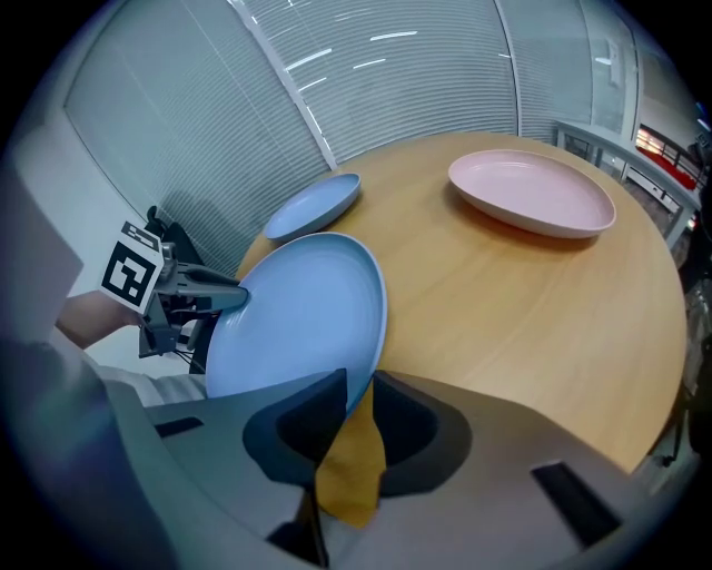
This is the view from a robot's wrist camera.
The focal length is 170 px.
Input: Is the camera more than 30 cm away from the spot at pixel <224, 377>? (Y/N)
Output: N
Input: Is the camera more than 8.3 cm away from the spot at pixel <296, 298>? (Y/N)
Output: Y
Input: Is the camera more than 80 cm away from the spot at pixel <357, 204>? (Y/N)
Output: N
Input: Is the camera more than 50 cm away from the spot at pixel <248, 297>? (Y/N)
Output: N
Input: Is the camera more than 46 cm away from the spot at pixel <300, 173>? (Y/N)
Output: Y
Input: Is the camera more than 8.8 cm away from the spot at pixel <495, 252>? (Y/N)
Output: Y
